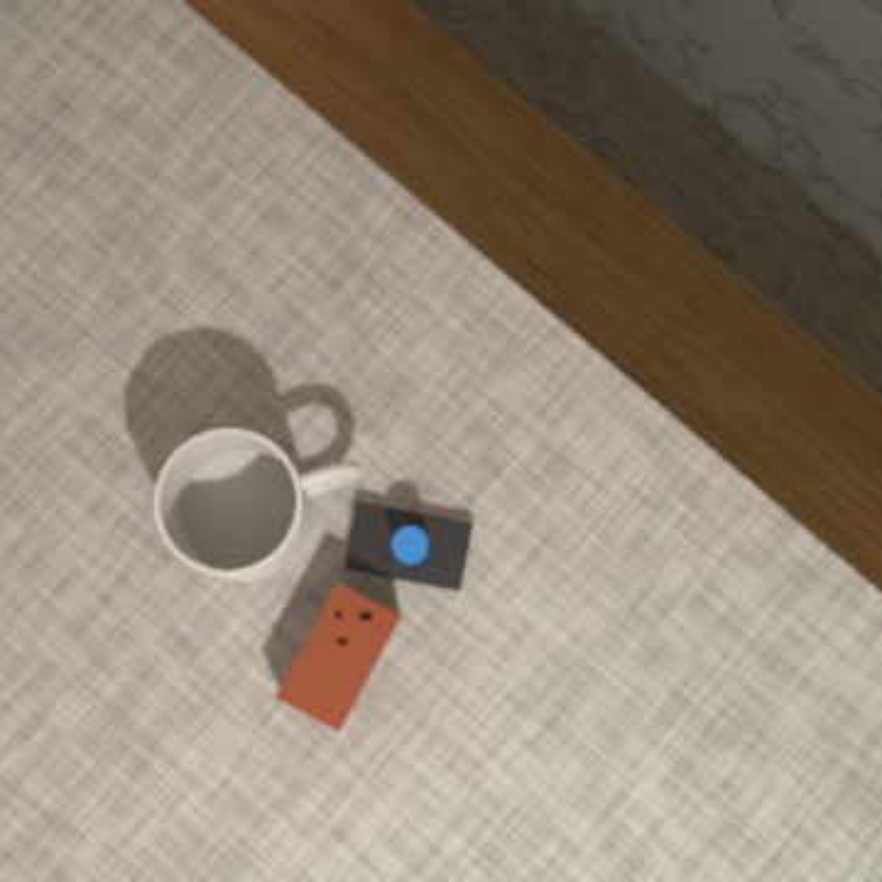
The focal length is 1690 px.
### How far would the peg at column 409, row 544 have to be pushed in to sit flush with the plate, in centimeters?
3 cm

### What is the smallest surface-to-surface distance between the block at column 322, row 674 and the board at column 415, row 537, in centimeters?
1 cm

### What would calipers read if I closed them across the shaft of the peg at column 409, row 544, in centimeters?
2 cm

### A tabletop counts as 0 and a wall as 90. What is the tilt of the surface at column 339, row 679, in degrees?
0 deg

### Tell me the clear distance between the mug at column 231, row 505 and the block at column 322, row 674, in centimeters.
3 cm

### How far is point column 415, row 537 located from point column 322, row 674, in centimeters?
10 cm

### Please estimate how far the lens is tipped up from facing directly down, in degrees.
7 deg

